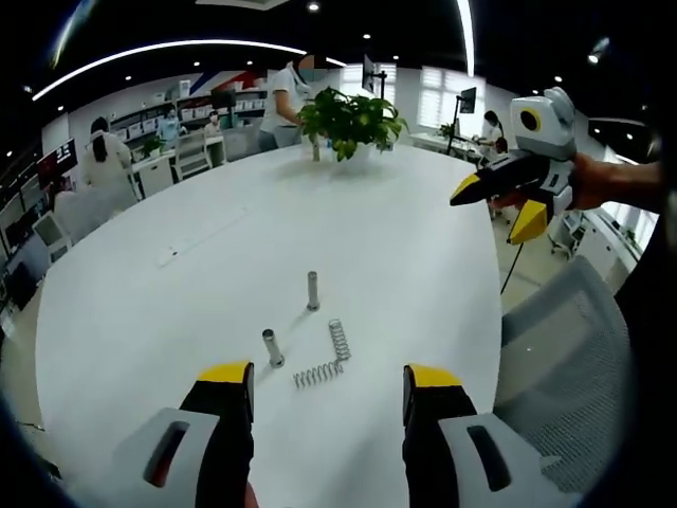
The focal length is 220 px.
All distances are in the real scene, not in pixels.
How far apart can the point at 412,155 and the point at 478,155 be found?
1.826 m

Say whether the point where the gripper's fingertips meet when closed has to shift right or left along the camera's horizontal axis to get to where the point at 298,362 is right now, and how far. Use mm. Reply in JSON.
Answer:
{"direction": "left", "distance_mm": 41}

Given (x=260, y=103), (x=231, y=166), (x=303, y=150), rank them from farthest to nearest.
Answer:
1. (x=260, y=103)
2. (x=303, y=150)
3. (x=231, y=166)

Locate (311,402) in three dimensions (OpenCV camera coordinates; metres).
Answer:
(-0.021, 0.139, 0.193)

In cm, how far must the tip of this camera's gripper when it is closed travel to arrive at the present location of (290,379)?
12.6

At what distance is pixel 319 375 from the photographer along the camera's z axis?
0.218 m

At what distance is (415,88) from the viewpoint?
3.834 m

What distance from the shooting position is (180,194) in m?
0.676

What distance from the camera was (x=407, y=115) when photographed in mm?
4308

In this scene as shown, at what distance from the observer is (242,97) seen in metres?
3.987

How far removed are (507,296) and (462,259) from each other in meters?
1.534

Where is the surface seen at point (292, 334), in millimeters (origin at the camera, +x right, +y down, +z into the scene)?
(-49, 86, 259)

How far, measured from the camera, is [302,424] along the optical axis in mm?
173

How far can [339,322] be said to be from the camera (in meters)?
0.271

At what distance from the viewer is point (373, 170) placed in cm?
84.2

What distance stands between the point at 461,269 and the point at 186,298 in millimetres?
472

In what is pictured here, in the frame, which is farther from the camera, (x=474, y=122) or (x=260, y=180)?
(x=474, y=122)

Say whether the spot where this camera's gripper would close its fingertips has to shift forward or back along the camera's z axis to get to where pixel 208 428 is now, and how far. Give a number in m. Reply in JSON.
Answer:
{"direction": "back", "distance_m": 0.069}

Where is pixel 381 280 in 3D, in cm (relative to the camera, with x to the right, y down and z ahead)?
(7.5, 2.6, 33.7)

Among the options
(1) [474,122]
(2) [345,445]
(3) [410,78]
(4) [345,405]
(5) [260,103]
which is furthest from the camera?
(5) [260,103]

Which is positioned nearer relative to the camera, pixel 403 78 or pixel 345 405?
pixel 345 405

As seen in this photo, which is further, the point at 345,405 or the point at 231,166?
the point at 231,166

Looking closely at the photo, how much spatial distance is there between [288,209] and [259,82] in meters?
6.019

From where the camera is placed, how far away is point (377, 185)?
27.24 inches

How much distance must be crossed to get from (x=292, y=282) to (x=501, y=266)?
2.120 m

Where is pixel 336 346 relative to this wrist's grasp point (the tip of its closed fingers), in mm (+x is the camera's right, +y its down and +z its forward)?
(2, 37, 131)

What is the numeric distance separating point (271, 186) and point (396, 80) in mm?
5676
